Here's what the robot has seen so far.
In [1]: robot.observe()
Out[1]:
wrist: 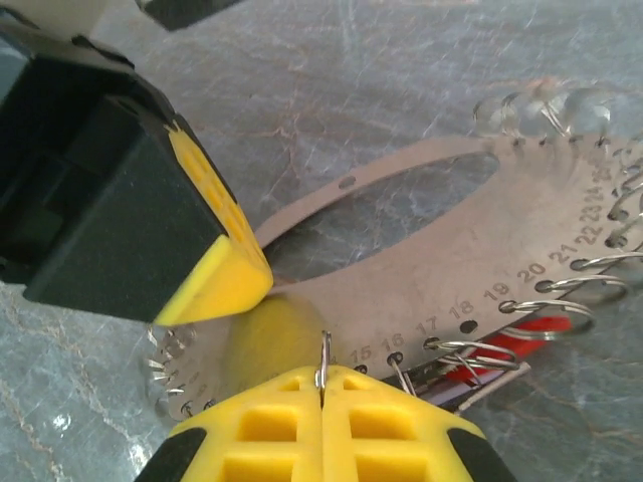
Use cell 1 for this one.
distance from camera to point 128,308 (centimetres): 11
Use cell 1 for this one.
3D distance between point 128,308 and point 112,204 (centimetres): 3
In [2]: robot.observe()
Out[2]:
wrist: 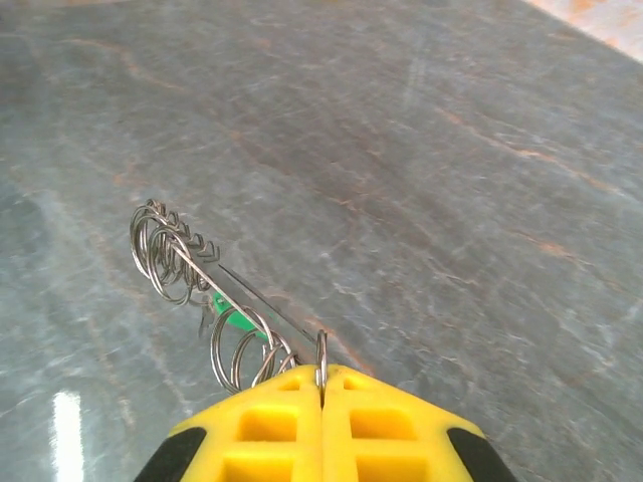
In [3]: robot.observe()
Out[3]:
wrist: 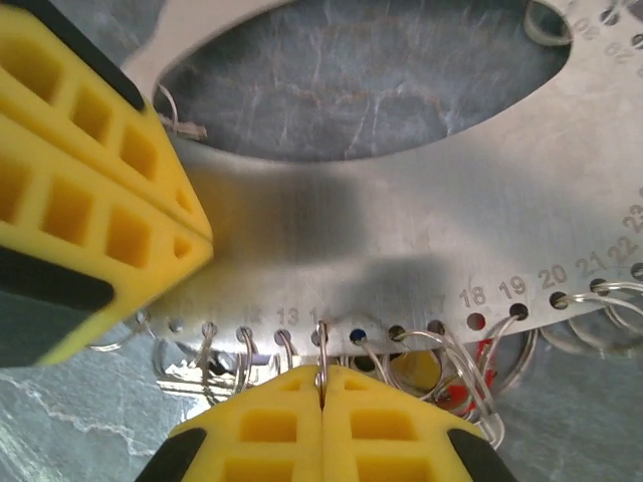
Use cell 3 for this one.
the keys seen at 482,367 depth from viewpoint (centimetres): 10
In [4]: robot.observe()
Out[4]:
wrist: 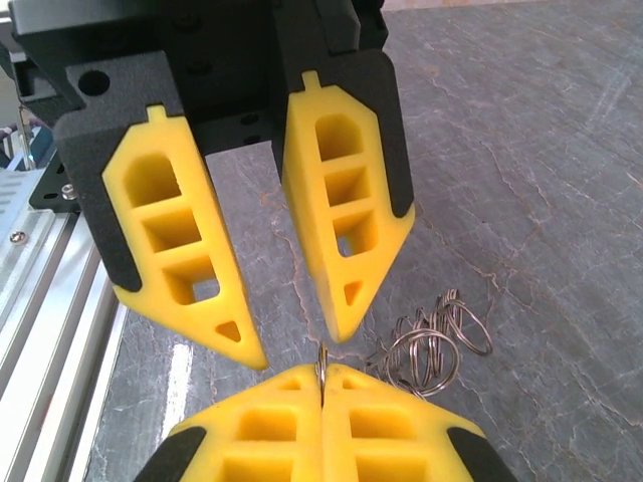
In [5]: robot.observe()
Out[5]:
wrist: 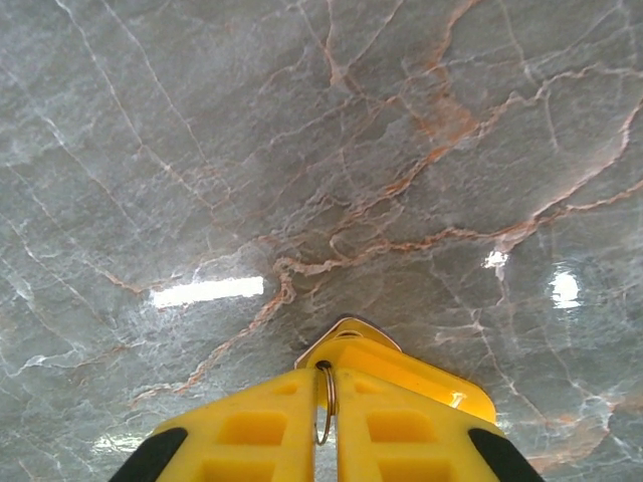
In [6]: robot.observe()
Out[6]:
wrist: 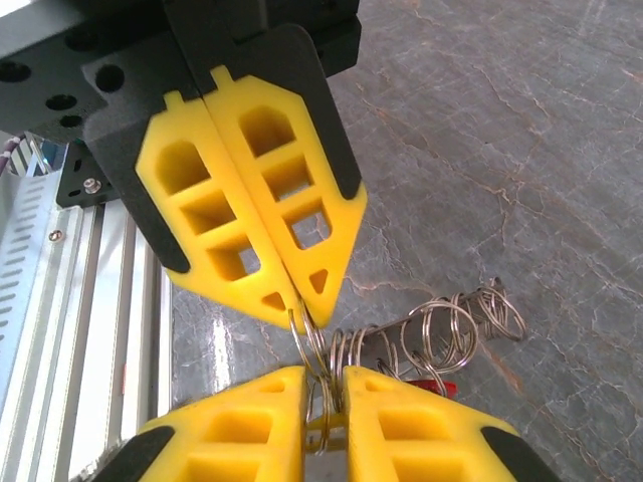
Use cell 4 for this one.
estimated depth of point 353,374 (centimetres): 8
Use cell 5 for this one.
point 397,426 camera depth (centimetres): 7
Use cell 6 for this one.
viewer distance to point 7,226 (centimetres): 34
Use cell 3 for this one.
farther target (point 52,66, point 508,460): point 508,460
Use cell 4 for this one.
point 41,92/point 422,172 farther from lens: point 422,172
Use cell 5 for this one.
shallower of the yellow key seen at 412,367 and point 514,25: point 514,25
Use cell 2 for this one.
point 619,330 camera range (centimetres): 24
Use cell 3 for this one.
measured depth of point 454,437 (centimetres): 6
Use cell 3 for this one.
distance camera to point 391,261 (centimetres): 10
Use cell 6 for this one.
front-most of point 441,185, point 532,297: point 532,297
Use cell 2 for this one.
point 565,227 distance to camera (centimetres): 30
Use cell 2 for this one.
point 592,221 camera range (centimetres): 31
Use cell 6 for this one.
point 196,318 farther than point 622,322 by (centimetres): 4
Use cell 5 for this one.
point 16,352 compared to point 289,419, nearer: point 289,419
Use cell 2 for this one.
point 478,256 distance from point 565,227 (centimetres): 8
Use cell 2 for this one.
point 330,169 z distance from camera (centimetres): 33
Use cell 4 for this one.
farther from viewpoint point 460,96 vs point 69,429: point 460,96
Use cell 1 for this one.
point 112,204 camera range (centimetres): 10
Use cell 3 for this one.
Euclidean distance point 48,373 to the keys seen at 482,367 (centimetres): 13
